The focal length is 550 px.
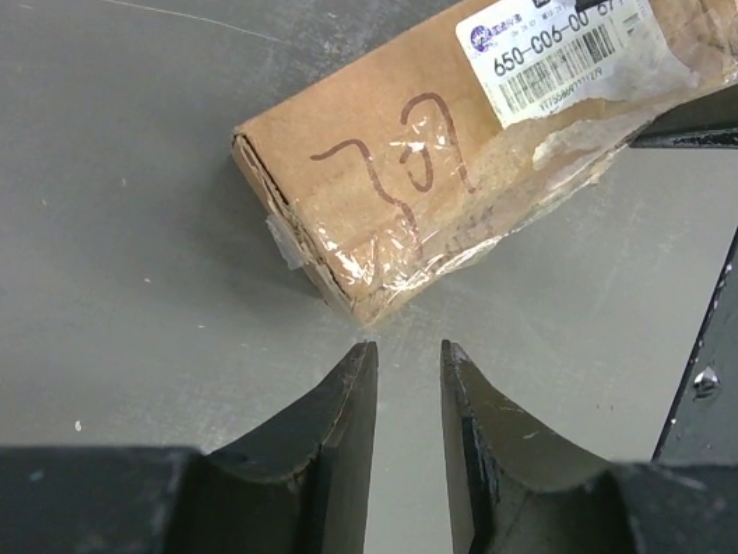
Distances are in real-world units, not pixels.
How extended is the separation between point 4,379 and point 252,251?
0.341 ft

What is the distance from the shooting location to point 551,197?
0.593 feet

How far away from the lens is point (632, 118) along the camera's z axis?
18.4 cm

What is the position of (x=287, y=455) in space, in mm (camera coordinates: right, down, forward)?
(-11, 25, 76)

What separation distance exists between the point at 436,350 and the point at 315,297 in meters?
0.064

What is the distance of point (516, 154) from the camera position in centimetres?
17.9

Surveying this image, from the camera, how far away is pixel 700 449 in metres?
0.303

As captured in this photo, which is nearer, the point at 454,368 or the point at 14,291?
the point at 454,368

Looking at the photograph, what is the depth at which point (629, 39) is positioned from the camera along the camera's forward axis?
18.7 cm

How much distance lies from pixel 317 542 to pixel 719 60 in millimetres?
216

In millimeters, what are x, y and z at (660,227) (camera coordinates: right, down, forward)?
(157, -27, 285)

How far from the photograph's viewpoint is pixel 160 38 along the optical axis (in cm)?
21.7

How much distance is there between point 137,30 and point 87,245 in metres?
0.085

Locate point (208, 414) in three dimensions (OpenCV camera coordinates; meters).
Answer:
(-0.067, 0.058, 0.233)

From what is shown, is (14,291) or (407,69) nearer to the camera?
(407,69)

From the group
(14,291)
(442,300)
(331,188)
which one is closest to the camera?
(331,188)

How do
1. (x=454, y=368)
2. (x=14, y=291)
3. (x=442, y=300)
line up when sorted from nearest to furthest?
(x=454, y=368) < (x=14, y=291) < (x=442, y=300)

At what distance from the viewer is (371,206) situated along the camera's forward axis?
0.554 feet

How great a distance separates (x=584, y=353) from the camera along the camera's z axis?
0.916 ft

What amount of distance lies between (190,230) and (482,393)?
0.159 metres

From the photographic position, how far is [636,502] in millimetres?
30

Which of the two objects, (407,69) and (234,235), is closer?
(407,69)

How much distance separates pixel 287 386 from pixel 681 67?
0.654 feet
